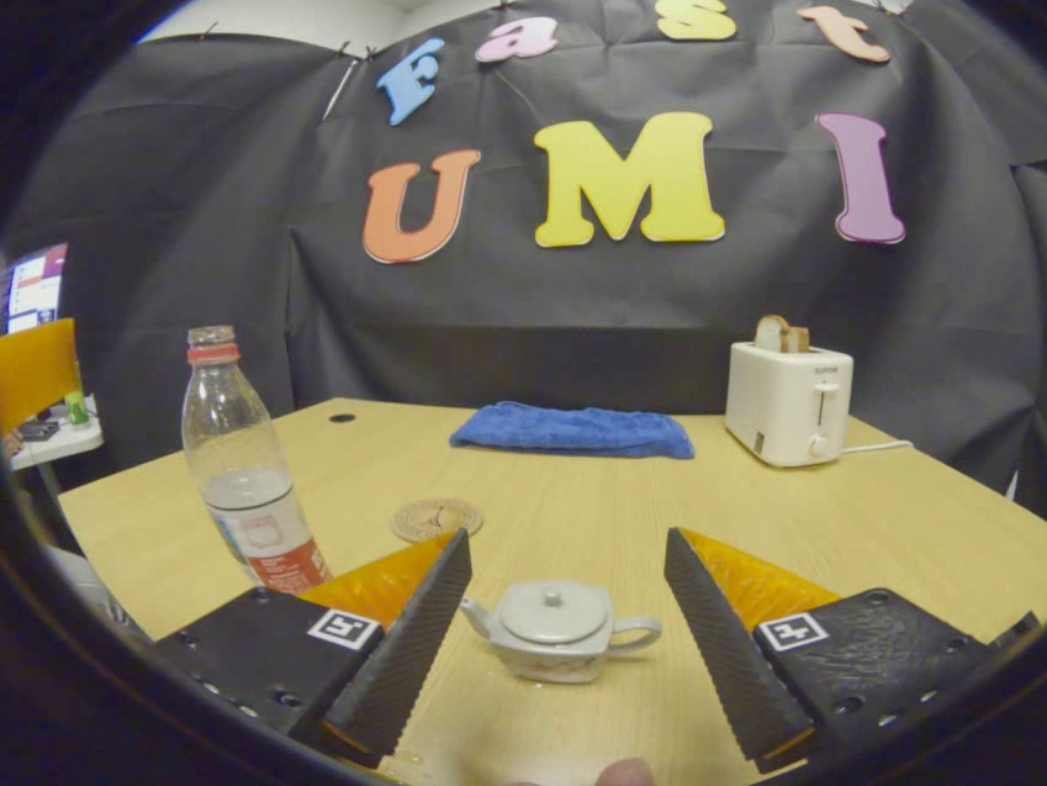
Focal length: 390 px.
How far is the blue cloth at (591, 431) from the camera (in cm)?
62.5
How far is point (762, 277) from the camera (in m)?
0.627
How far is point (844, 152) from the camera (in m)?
0.496
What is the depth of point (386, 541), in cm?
30.3
